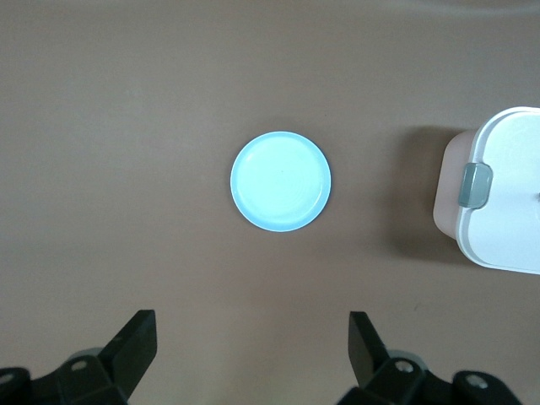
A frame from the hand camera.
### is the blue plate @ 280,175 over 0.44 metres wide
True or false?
False.

